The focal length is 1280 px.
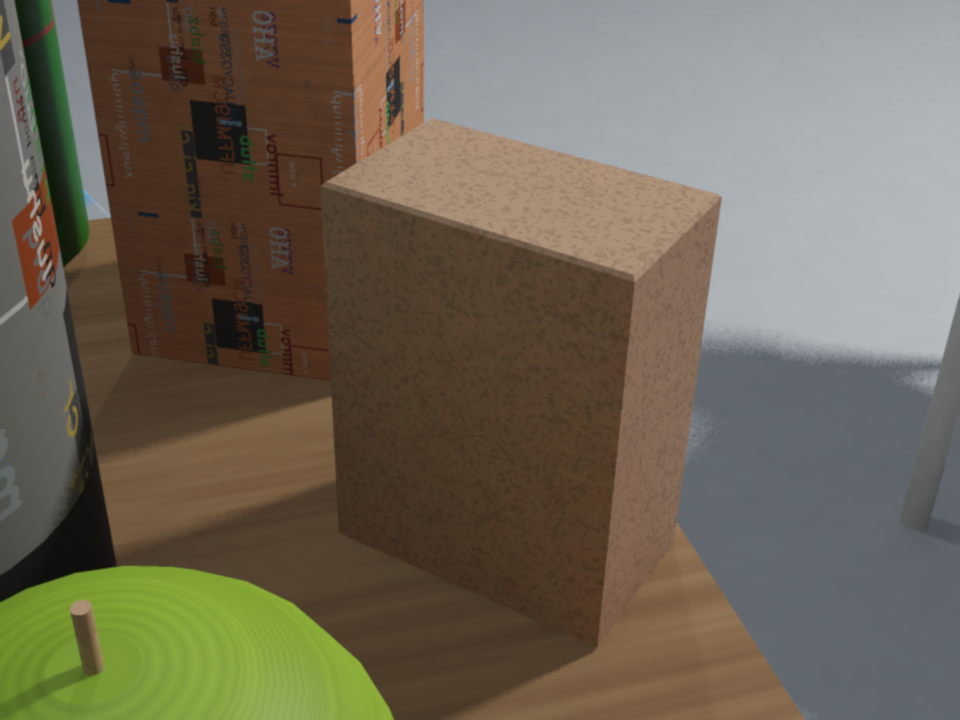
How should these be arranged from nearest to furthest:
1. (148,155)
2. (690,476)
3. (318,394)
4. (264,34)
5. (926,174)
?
(264,34), (148,155), (318,394), (690,476), (926,174)

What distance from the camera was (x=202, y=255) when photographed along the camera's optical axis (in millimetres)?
323

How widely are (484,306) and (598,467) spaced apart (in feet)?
0.120

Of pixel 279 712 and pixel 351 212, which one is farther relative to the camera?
pixel 351 212

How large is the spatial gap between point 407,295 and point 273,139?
0.081 metres

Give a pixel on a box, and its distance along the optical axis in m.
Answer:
[514, 366], 0.235 m

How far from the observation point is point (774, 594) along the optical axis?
1.190 m

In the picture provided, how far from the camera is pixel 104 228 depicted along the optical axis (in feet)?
1.332

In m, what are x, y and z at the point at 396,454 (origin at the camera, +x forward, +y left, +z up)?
(0.264, 0.017, -0.020)

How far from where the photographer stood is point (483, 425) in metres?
0.246

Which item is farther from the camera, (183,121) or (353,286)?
(183,121)

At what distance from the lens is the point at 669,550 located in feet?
0.936

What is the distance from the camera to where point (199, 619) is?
166 mm

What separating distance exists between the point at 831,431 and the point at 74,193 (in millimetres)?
1156

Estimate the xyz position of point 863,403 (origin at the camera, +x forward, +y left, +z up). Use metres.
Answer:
(1.451, -0.436, -0.049)

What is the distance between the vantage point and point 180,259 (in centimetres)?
32.5

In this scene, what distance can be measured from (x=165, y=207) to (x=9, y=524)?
0.122m

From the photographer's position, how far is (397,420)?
259 mm
